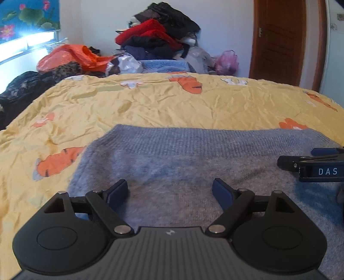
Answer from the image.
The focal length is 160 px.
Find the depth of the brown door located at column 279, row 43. ~152.5 cm
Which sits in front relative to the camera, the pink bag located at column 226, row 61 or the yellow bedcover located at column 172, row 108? the yellow bedcover
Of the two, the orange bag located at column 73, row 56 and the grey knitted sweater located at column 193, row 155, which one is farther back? the orange bag
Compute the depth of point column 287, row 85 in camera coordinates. ~52.1 cm
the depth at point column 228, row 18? ~154.3 cm
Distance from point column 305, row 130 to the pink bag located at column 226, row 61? ~175.0 cm
